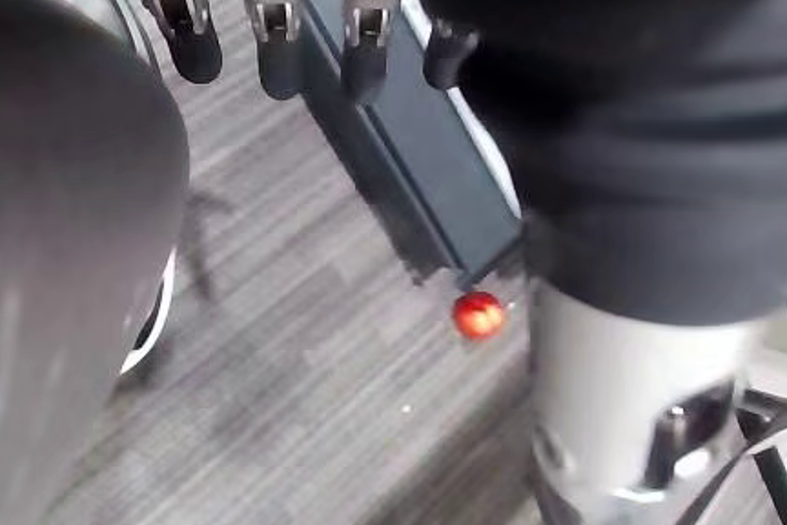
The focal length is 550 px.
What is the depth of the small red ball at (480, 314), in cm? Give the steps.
Real span ≈ 6.1 cm
Opposite edges: (454, 319), (503, 310)
Span in the image = √((503 − 454)² + (319 − 310)²) = 50 px
Distance from the camera = focal length × real span ÷ span in the image = 550 × 6.1 ÷ 50 = 67.1 cm
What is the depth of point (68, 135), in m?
0.096
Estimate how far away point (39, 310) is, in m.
0.086
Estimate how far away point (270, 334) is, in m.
0.654
